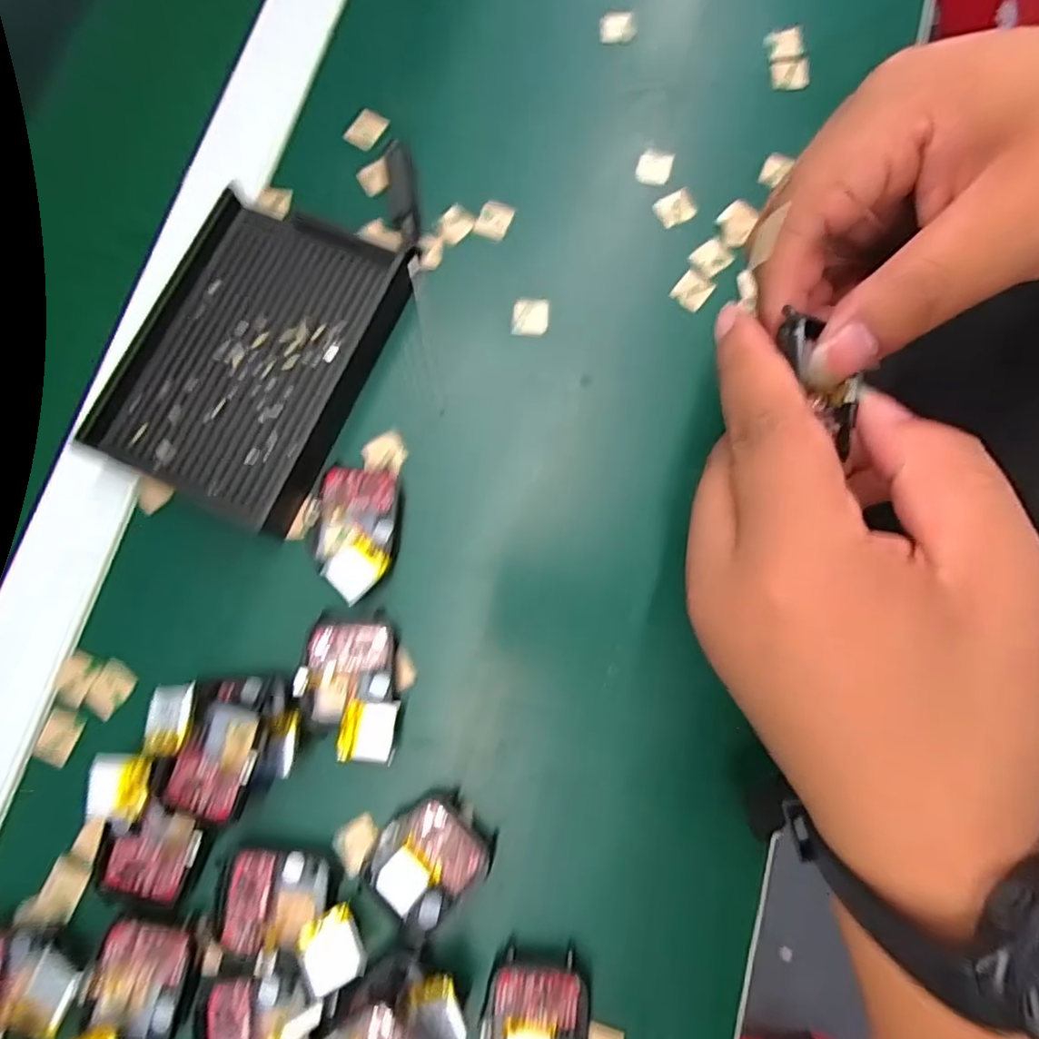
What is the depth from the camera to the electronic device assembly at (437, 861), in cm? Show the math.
Opposite edges: (473, 811), (381, 903)
Actual size parallel to the image plane ≈ 5.0 cm
Apparent size = sqrt((473 - 381)^2 + (903 - 811)^2) = 130 px
Focal length ≈ 590 px
Distance = focal length * actual size / apparent size = 590 * 5.0 / 130 = 22.7 cm
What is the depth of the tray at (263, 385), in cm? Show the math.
Opposite edges: (319, 223), (180, 495)
Actual size parallel to the image plane ≈ 13.6 cm
Apparent size = sqrt((319 - 180)^2 + (495 - 223)^2) = 305 px
Distance = focal length * actual size / apparent size = 590 * 13.6 / 305 = 26.3 cm
